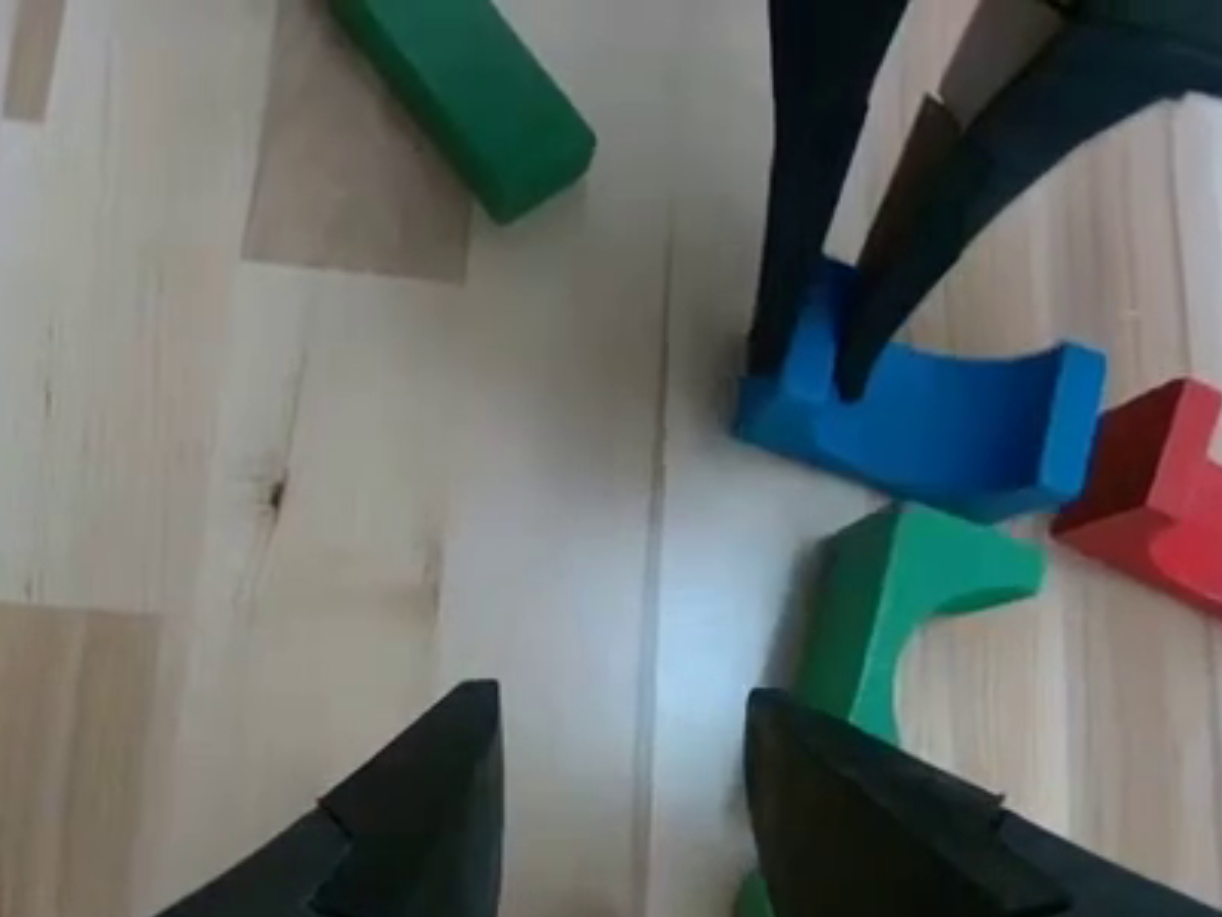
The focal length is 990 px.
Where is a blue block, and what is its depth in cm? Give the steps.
Location: (960, 432)
Opposite edges: (789, 352), (1089, 456)
Size in the image = sqrt((1089 - 789)^2 + (456 - 352)^2) = 318 px
Actual size ≈ 6.0 cm
Distance from the camera = focal length * actual size / size in the image = 990 * 6.0 / 318 = 18.7 cm
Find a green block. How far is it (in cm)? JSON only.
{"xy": [493, 108], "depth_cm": 20.0}
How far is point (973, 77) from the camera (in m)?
0.158
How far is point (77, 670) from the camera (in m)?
0.183
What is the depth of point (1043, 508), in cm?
21.0
